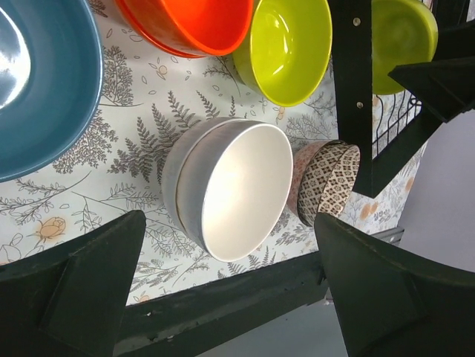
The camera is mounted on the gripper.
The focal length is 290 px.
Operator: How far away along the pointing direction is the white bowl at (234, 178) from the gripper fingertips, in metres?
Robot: 0.104 metres from the fingertips.
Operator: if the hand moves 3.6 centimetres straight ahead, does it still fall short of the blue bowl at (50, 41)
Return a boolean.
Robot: True
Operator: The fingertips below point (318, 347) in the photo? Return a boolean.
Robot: False.
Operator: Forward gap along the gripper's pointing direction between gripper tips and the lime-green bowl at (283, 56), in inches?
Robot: 8.8 inches or so.
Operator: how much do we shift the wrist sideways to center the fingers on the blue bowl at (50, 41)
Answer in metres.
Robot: For the blue bowl at (50, 41): 0.098 metres to the left.
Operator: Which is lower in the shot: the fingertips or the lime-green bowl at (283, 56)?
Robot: The fingertips are lower in the shot.
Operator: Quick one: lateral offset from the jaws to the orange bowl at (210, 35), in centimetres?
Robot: It's 1.5 centimetres to the left.
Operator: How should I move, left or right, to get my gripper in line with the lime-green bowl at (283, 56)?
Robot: Right, as far as I can tell.
